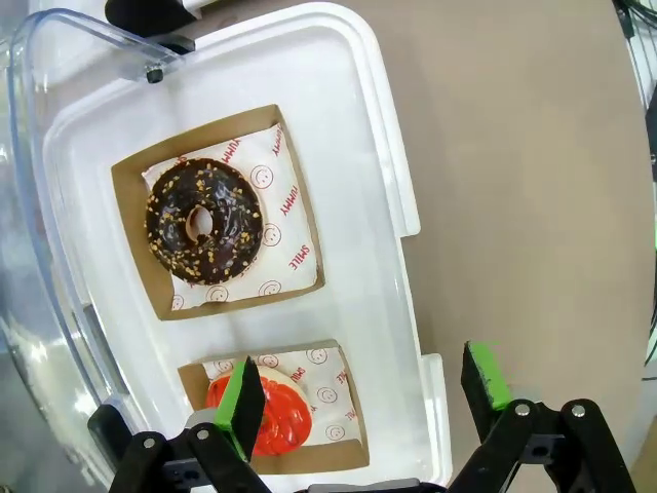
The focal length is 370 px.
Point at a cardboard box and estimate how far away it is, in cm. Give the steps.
Location: (130, 189)
Edges: (193, 129), (243, 307)
Size in the image = √((243 - 193)² + (307 - 129)²) = 185 px
True size ≈ 13.8 cm
Depth = focal length × true size / size in the image = 370 × 13.8 / 185 = 27.6 cm
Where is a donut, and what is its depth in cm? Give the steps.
Location: (199, 184)
Edges: (204, 158), (204, 283)
Size in the image = 283 - 158 = 125 px
True size ≈ 9.2 cm
Depth = focal length × true size / size in the image = 370 × 9.2 / 125 = 27.2 cm
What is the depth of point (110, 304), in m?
0.314
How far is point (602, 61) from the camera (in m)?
0.234
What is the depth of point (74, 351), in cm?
30.3
